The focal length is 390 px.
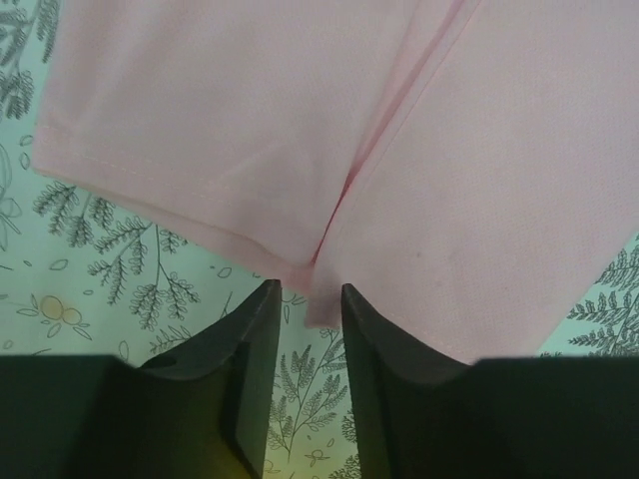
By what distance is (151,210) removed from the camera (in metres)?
0.165

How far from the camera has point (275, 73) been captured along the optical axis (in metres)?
0.145

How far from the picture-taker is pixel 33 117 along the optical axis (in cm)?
15.5

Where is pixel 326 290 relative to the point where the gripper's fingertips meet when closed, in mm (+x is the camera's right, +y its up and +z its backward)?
(8, -3, -25)

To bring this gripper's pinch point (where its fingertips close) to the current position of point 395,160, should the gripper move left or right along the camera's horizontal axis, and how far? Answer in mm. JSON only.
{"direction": "right", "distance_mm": 35}

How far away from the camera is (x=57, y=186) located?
164 millimetres

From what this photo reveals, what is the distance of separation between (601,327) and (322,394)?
13.3 cm

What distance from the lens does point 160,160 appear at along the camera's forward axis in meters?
0.158

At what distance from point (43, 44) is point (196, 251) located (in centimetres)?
9.7

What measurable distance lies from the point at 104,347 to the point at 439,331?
0.529ft

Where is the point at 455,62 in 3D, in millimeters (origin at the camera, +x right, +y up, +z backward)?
(53, 66, -142)

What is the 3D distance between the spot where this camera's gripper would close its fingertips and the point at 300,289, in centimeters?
2.7

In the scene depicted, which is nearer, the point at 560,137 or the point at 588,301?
the point at 560,137

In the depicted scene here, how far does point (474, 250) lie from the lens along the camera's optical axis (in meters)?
0.164

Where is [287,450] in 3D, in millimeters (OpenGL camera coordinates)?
(-13, -112, -209)

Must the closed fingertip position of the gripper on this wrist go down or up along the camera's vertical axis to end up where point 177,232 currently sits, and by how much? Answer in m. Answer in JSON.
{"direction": "up", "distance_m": 0.023}

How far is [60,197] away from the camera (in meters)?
0.166

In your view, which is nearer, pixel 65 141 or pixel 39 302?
pixel 65 141

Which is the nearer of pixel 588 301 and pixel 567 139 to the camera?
pixel 567 139

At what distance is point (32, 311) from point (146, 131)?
108 mm

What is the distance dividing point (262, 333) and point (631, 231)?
0.521 ft

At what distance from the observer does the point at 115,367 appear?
0.110 feet

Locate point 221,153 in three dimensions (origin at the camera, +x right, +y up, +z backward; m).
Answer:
(-0.036, 0.036, -0.156)

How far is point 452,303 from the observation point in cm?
17.1
